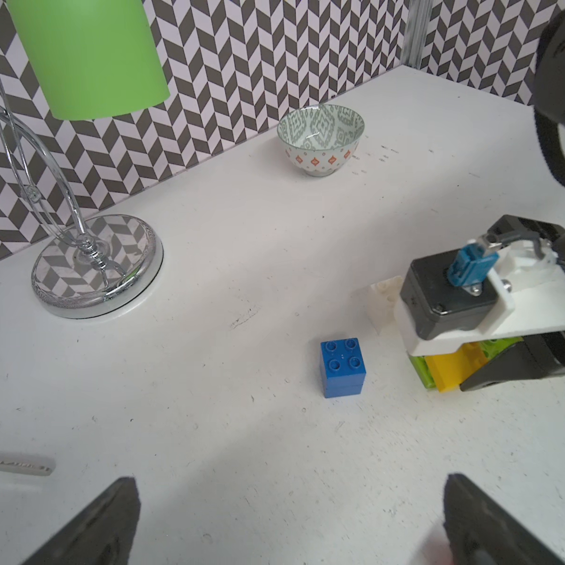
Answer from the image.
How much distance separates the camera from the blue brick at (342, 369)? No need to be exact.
25 centimeters
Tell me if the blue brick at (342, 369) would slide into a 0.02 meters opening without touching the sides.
No
